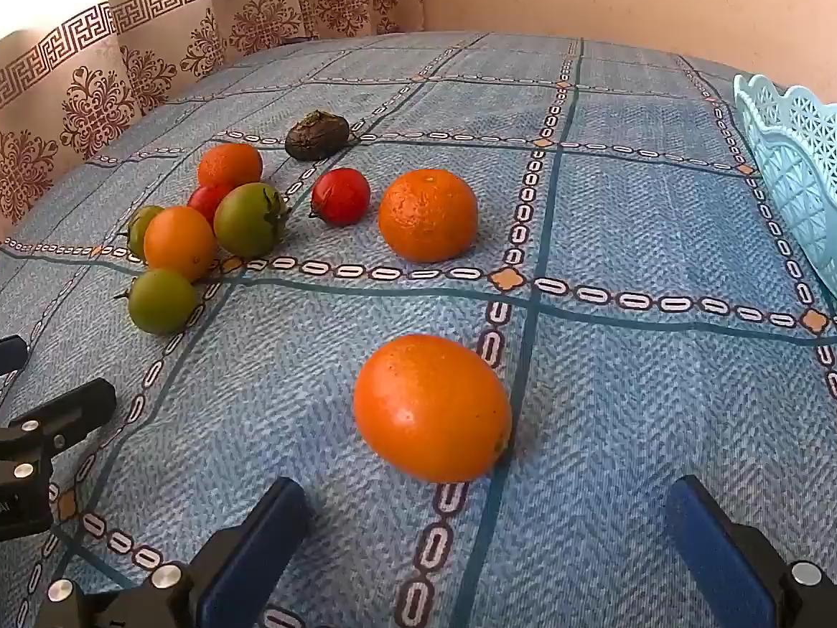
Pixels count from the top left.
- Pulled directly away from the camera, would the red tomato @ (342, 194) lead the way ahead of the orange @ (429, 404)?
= yes
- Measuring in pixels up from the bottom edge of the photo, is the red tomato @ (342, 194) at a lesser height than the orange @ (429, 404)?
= no
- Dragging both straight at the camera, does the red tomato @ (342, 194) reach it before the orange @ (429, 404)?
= no
